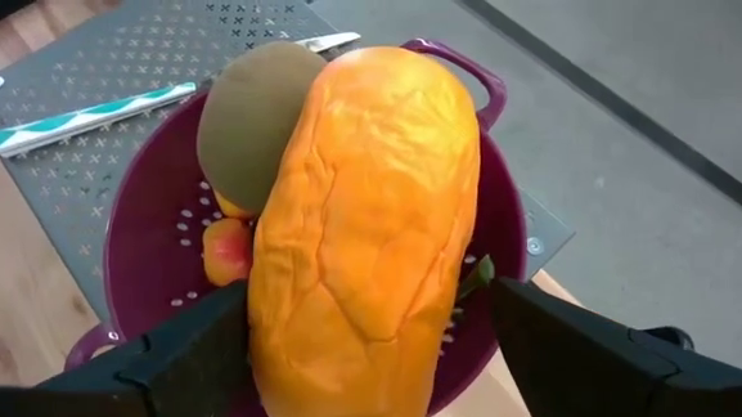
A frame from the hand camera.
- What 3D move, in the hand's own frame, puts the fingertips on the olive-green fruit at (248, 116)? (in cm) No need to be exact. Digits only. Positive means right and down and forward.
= (-4, -4, 4)
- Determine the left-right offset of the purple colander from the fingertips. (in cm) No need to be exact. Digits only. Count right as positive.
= -9
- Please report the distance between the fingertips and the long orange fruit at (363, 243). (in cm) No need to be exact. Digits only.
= 3
